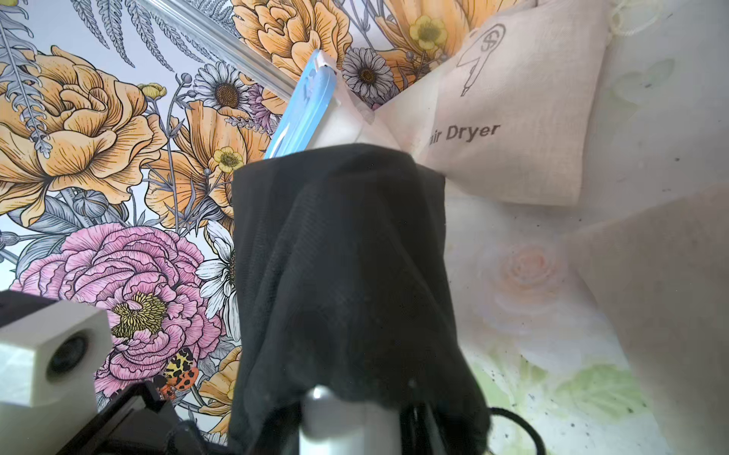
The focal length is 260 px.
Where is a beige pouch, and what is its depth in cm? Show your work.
Position in the image: (512, 130)
Endpoints: (441, 78), (591, 107)
Size in pixels = √((591 − 441)² + (107 − 78)²) = 153 px
True size ≈ 14.0 cm
Distance from the camera = focal length × true size / size in pixels = 260 × 14.0 / 153 = 23.8 cm
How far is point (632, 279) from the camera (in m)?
0.129
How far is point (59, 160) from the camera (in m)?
0.457
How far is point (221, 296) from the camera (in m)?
0.603
